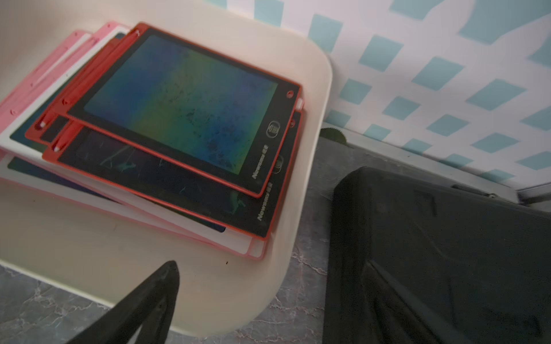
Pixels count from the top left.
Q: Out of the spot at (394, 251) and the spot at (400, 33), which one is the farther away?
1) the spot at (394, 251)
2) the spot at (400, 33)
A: 2
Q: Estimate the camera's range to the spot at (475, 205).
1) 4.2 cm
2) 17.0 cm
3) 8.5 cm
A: 2
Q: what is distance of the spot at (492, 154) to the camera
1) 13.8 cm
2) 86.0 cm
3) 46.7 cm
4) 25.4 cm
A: 4
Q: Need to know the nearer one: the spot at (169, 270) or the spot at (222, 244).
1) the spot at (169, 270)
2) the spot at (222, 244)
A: 1
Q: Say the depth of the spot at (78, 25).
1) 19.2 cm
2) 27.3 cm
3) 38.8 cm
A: 2
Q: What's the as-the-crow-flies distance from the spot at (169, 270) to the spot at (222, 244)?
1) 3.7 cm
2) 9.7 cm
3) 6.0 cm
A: 2
